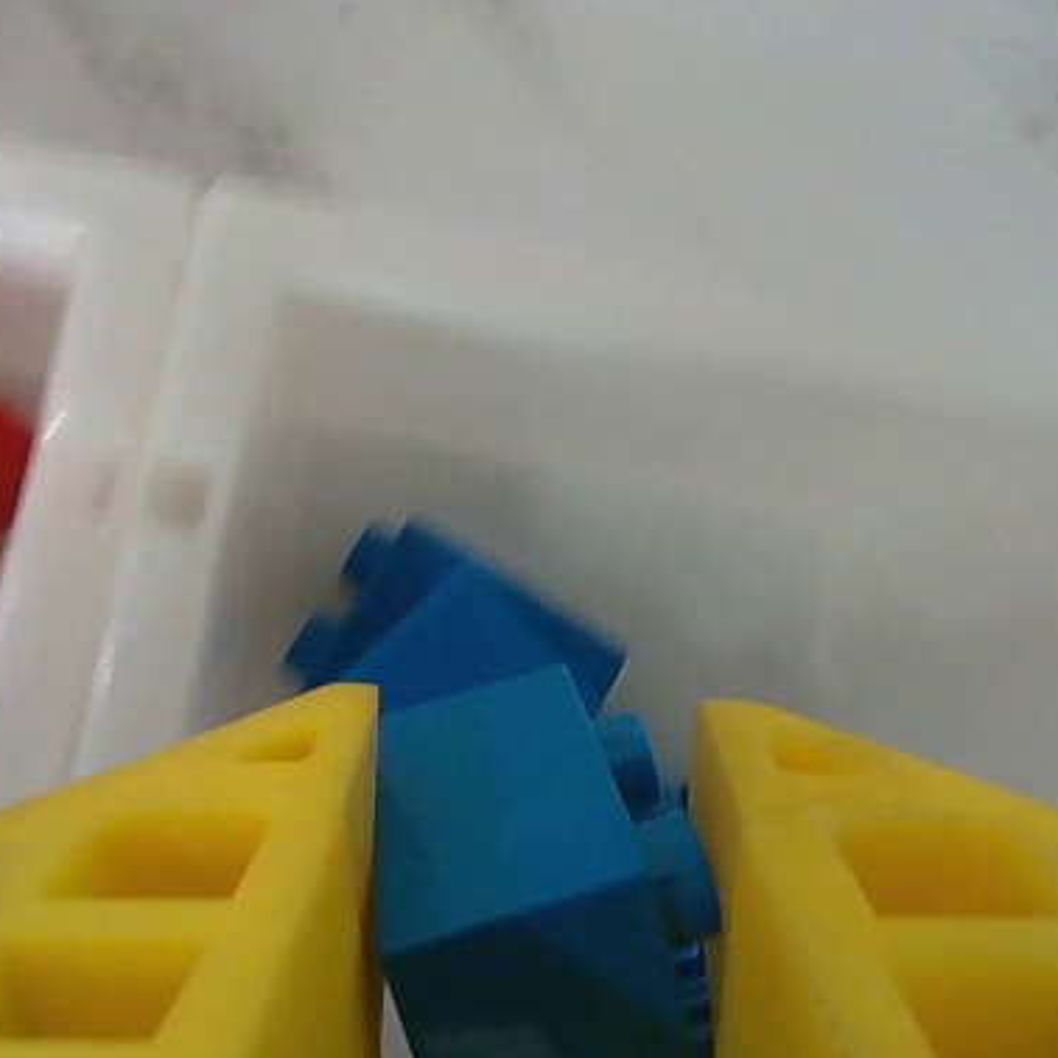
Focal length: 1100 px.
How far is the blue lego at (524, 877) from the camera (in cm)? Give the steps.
Actual size ≈ 2.5 cm
Endpoints: (379, 877), (709, 877)
Size in pixels = 709 - 379 = 330 px
Depth = focal length · actual size / size in pixels = 1100 · 2.5 / 330 = 8.3 cm
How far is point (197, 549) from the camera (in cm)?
11.4
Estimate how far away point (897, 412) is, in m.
0.132
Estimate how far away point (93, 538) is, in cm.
11.3
